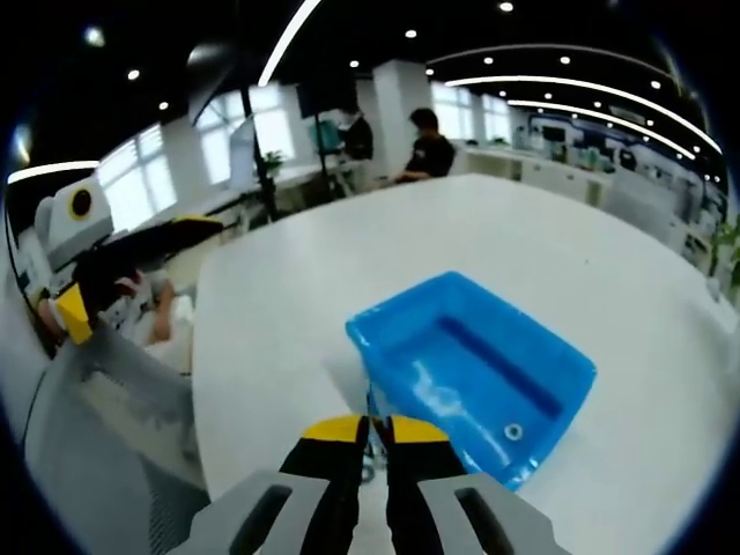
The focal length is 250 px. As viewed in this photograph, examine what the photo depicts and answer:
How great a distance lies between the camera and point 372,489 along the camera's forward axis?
0.427 ft

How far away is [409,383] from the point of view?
0.199 m

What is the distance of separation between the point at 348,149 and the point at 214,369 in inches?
89.95

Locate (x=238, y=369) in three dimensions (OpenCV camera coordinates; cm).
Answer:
(-14.8, 8.1, 23.2)

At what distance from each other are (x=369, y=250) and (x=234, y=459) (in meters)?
0.366

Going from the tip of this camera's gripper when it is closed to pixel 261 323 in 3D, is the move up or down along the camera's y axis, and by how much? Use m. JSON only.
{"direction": "up", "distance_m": 0.026}

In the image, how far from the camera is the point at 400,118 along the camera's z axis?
290.7cm

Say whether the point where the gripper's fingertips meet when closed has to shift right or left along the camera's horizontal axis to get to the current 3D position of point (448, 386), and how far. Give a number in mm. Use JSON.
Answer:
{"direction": "right", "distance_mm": 59}

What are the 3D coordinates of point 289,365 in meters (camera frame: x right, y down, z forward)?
(-0.085, 0.072, 0.233)

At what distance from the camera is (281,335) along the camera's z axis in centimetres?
27.0

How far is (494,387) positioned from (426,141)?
195.7 centimetres

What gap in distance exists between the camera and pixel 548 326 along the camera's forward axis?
0.225 meters

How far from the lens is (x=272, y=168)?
8.136 feet

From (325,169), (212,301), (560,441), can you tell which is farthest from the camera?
(325,169)

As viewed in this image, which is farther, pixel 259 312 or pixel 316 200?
pixel 316 200

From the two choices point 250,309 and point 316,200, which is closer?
point 250,309

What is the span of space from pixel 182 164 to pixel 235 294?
12.869 ft

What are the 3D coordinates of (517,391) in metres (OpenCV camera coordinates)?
(0.123, 0.082, 0.171)

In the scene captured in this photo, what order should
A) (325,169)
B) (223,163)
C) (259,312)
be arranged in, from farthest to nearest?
(223,163), (325,169), (259,312)

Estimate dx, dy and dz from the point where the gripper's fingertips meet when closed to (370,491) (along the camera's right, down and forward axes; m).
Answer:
(-0.006, 0.073, 0.003)

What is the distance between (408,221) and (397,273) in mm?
218

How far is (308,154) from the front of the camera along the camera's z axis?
11.251 feet

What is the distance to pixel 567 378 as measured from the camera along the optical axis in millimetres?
138

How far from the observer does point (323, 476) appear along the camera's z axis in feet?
0.177

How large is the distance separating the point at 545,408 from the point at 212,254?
740 mm

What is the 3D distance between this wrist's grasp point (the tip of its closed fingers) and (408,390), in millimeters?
25
